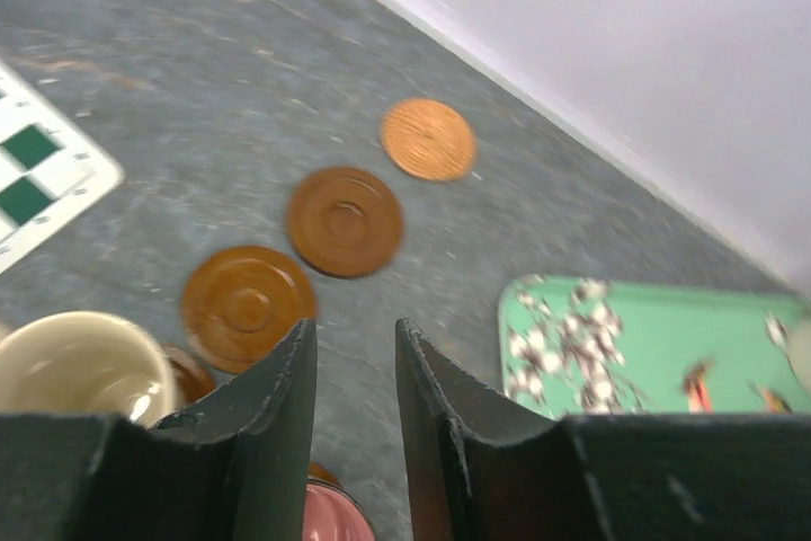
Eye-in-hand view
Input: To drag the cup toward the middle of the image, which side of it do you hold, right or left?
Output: Right
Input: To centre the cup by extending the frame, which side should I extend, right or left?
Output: Left
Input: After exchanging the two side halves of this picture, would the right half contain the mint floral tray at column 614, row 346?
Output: No
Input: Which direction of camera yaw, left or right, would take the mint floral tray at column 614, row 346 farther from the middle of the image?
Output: Left
